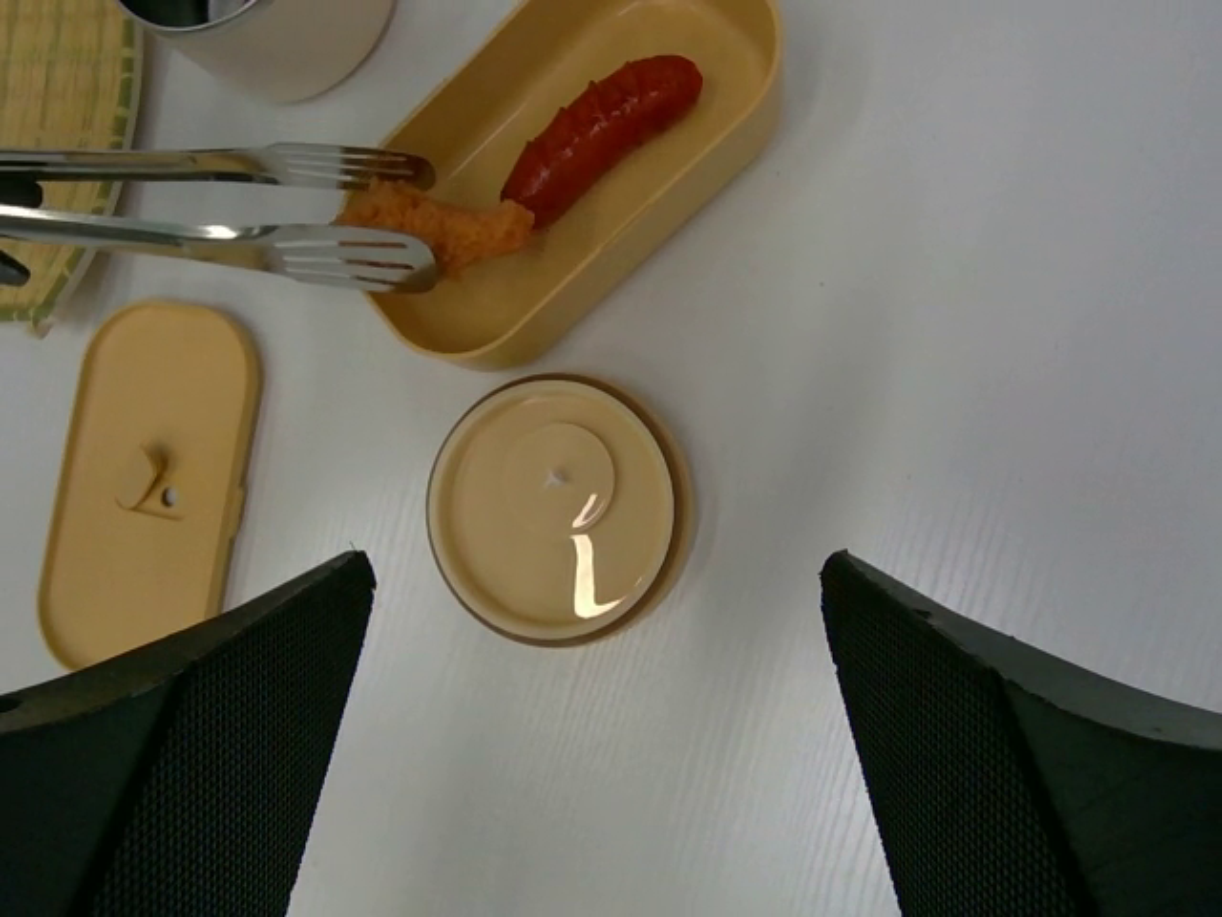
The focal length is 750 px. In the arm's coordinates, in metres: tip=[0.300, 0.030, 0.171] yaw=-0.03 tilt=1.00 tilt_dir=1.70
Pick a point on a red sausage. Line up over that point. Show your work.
Red sausage: at (631, 106)
Going straight down, the gripper lands at: (690, 557)
Gap right in the picture ≈ -0.018 m
Gap up in the picture ≈ 0.176 m
Picture right, in the arm's axes = (cos(yaw), sin(yaw)) = (cos(-0.03), sin(-0.03)) = (1.000, -0.030)
Picture up, in the arm's axes = (-sin(yaw), cos(yaw)) = (0.030, 1.000)
Move = gap right * picture right + gap up * picture up = -0.018 * (1.000, -0.030) + 0.176 * (0.030, 1.000) = (-0.013, 0.177) m
Target = tip + move = (0.300, 0.030) + (-0.013, 0.177) = (0.287, 0.207) m
Distance to move = sqrt((-0.013)^2 + 0.177^2) = 0.177 m
Lined up to begin with (within 0.02 m)? 0.177 >= 0.02, so no
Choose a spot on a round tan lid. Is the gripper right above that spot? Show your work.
Round tan lid: at (558, 488)
Going straight down, the gripper lands at: (690, 557)
Gap right in the picture ≈ -0.053 m
Gap up in the picture ≈ 0.027 m
Picture right, in the arm's axes = (cos(yaw), sin(yaw)) = (cos(-0.03), sin(-0.03)) = (1.000, -0.030)
Picture up, in the arm's axes = (-sin(yaw), cos(yaw)) = (0.030, 1.000)
Move = gap right * picture right + gap up * picture up = -0.053 * (1.000, -0.030) + 0.027 * (0.030, 1.000) = (-0.052, 0.029) m
Target = tip + move = (0.300, 0.030) + (-0.052, 0.029) = (0.248, 0.059) m
Distance to move = sqrt((-0.052)^2 + 0.029^2) = 0.060 m
Lined up (within 0.02 m)? 0.060 >= 0.02, so no
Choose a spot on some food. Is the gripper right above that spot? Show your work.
Food: at (464, 237)
Going straight down, the gripper lands at: (690, 557)
Gap right in the picture ≈ -0.079 m
Gap up in the picture ≈ 0.120 m
Picture right, in the arm's axes = (cos(yaw), sin(yaw)) = (cos(-0.03), sin(-0.03)) = (1.000, -0.030)
Picture up, in the arm's axes = (-sin(yaw), cos(yaw)) = (0.030, 1.000)
Move = gap right * picture right + gap up * picture up = -0.079 * (1.000, -0.030) + 0.120 * (0.030, 1.000) = (-0.075, 0.122) m
Target = tip + move = (0.300, 0.030) + (-0.075, 0.122) = (0.225, 0.152) m
Distance to move = sqrt((-0.075)^2 + 0.122^2) = 0.143 m
Lined up (within 0.02 m)? 0.143 >= 0.02, so no
